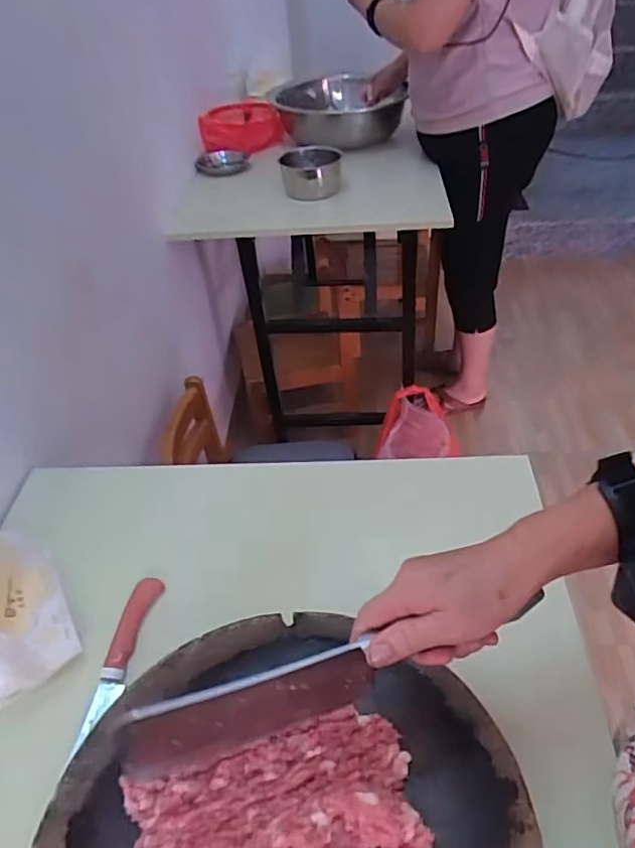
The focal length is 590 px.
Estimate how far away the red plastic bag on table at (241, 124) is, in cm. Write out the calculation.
Edge pixels: (200, 139), (281, 120)
Physical size ≈ 20.5 cm
Apparent size = √((281 − 200)² + (139 − 120)²) = 83 px
Distance = focal length × physical size / apparent size = 590 × 20.5 / 83 = 145.7 cm
